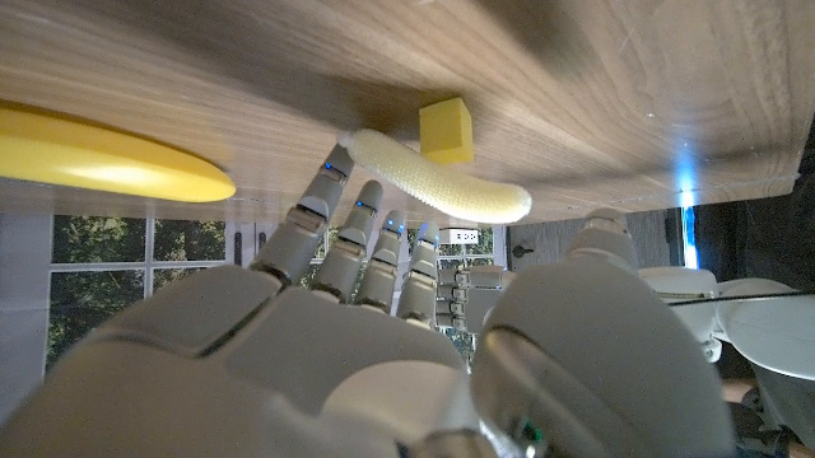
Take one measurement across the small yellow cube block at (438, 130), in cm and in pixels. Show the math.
True span ≈ 2.9 cm
Edge pixels: (419, 130), (473, 130)
Span in the image = 473 - 419 = 54 px
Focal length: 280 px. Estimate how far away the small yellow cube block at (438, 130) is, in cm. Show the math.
Depth = focal length × true span / span in the image = 280 × 2.9 / 54 = 15.0 cm
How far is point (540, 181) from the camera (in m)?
0.353
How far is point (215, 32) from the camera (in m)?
0.107
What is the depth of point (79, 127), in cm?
16.2
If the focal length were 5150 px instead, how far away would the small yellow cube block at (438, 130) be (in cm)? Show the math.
Depth = focal length × true span / span in the image = 5150 × 2.9 / 54 = 276.6 cm
